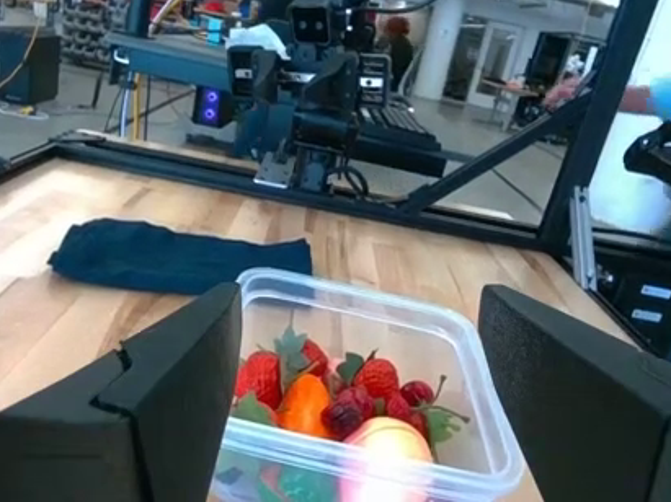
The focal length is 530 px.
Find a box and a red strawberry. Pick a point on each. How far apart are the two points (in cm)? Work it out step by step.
Box: at (355, 320), depth ≈ 39.6 cm
Red strawberry: at (377, 374), depth ≈ 33.7 cm
Gap across the image ≈ 2.5 cm
Depth gap = 39.6 - 33.7 = 5.9 cm
Total distance = sqrt(gap across the image^2 + depth gap^2) = sqrt(2.5^2 + 5.9^2) = 6.4 cm
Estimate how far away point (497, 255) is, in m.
0.709
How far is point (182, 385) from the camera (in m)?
0.072
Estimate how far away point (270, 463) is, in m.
0.251
